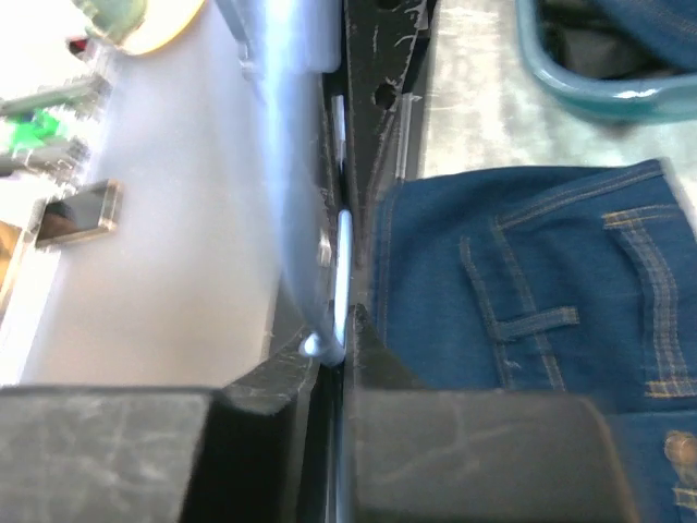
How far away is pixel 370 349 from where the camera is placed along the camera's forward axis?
10.0 centimetres

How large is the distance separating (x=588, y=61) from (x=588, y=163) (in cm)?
8.7

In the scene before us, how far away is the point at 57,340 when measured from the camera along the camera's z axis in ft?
1.791

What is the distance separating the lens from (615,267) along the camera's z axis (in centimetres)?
28.9

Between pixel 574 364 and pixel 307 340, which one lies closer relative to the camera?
pixel 307 340

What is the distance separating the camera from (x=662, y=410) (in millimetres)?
259

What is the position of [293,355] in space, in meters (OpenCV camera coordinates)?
(-0.014, 0.022, 0.096)

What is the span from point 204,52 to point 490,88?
426 millimetres

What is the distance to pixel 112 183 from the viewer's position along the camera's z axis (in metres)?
0.588

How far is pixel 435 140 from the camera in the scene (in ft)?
1.424

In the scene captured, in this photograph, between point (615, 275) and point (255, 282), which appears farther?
point (255, 282)

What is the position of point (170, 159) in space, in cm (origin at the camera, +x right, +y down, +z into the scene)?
(-25.1, -13.5, 57.2)

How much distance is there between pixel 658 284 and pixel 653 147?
146mm

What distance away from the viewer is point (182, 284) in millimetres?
494

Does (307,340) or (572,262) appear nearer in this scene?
(307,340)

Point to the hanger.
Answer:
(341, 251)

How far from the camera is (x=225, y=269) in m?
0.477

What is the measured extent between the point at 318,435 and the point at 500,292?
0.929 ft

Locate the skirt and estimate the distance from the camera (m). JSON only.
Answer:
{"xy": [523, 304], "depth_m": 0.322}
